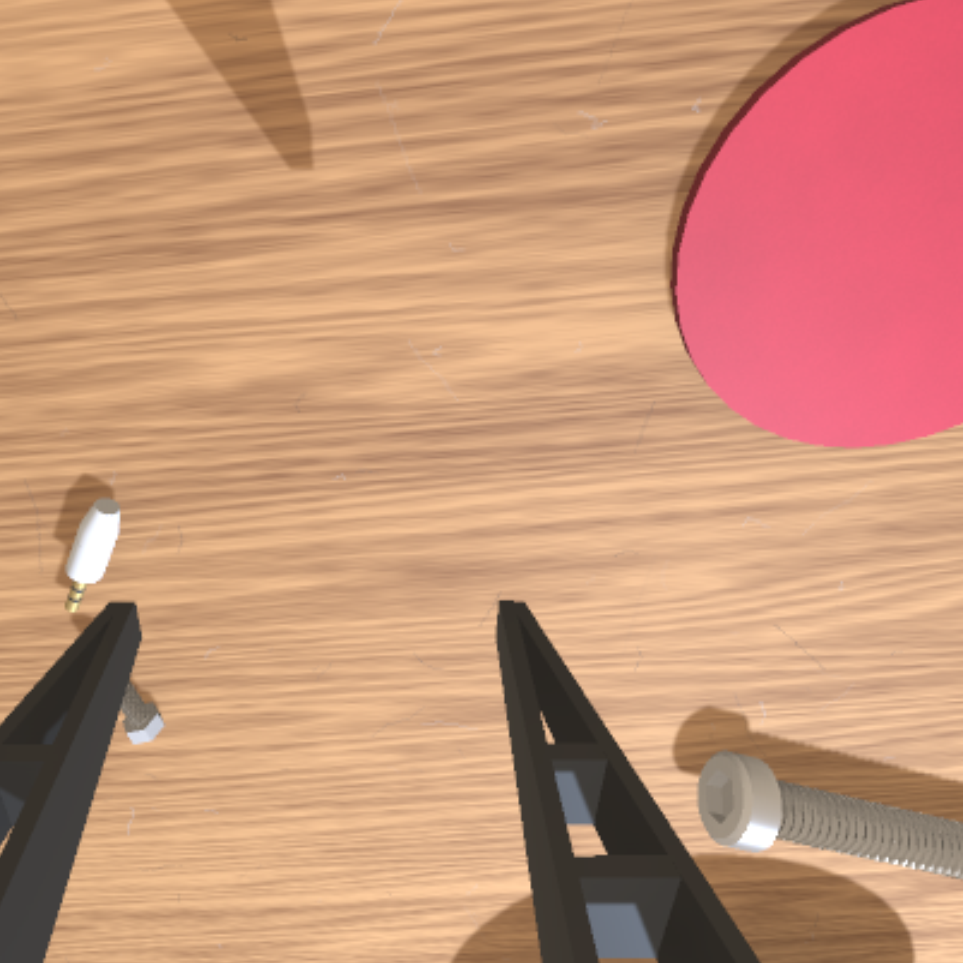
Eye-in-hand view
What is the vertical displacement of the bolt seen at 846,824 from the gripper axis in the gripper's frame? Shift 124 mm down to line up.
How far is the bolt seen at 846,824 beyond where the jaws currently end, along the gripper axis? Looks like 45 mm.
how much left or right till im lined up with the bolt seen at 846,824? Looks like 141 mm to the right.
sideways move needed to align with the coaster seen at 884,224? Around 109 mm to the right.
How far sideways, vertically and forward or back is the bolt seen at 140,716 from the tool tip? Move 57 mm to the left, 93 mm down and 58 mm forward.
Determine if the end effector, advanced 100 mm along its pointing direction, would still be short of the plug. Nope
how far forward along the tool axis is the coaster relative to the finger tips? About 61 mm.
